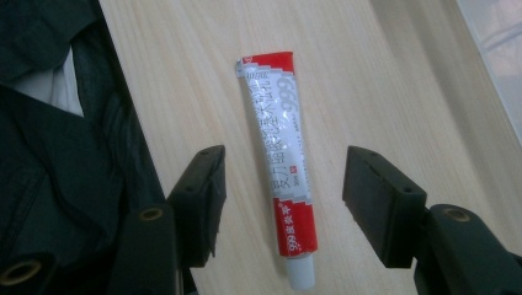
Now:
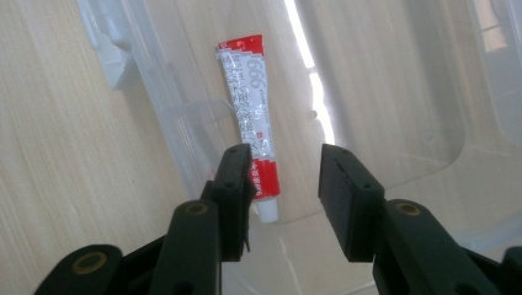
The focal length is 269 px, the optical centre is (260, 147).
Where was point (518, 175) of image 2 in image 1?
out of view
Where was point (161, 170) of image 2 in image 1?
[425, 113]
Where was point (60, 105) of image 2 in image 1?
[308, 35]
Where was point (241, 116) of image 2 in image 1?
moved
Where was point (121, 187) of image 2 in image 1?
[380, 134]
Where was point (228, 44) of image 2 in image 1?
moved
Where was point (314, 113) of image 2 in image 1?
out of view
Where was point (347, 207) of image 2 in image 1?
on the gripper
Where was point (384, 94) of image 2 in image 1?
out of view
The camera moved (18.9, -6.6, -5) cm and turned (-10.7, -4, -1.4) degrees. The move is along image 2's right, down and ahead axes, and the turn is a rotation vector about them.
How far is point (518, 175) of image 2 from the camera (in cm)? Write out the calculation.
In image 1: out of view, so can't triangulate
Estimated depth: about 21.1 cm
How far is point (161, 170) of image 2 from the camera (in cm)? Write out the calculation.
In image 1: (425, 113)
Lens distortion: small
With the camera's turn undone = (425, 113) rotated by (10.7, 4, 1.4) degrees = (461, 62)
Parallax in x = 461 - 161 = 300 px
Pixels from centre = 461 - 260 = 201 px
Depth = (focal length * move right - pixels from centre * move ahead) / parallax = (269 * 18.9 - 201 * (-5)) / 300 = (5084.1 - (-1005)) / 300 = 6089.1 / 300 = 20.3 cm
